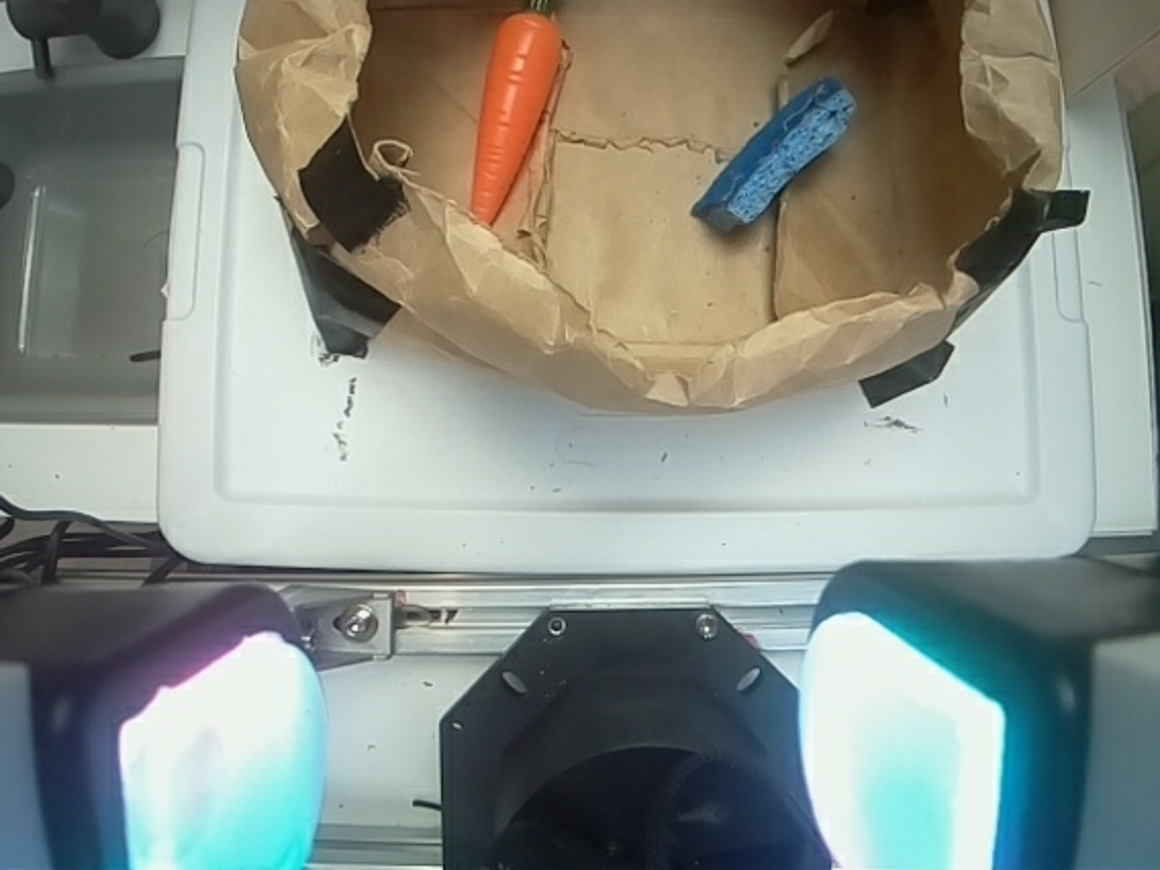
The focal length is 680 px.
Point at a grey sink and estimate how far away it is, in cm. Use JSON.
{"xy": [37, 278], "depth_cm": 32.0}
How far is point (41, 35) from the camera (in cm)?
30.1
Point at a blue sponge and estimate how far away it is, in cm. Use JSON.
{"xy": [779, 156], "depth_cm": 26.8}
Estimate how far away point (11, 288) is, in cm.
31.9
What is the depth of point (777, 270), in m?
0.284
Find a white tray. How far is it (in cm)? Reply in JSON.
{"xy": [630, 485], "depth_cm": 28.7}
